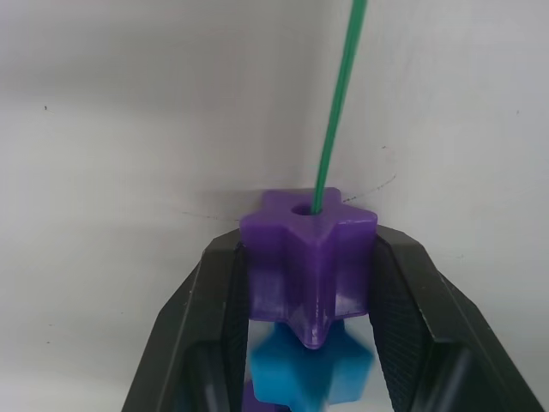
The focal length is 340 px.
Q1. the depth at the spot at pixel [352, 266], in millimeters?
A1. 80mm

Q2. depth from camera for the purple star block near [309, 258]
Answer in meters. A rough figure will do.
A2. 0.07m

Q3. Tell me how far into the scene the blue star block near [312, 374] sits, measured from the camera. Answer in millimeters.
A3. 89mm

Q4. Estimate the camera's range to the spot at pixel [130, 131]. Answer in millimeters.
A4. 84mm

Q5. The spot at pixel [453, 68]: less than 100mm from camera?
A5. Yep

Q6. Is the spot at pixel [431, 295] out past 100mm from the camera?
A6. Nope

